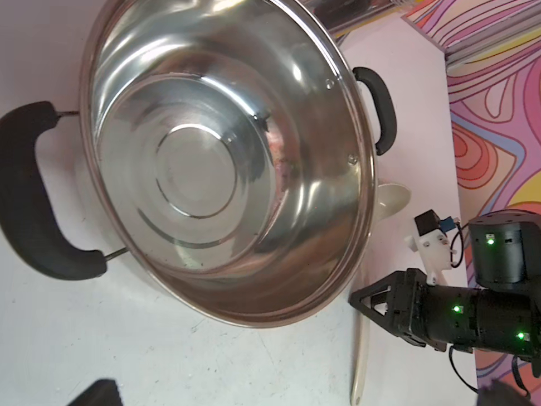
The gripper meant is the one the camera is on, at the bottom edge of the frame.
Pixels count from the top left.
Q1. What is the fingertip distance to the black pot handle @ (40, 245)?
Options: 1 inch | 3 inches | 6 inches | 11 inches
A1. 6 inches

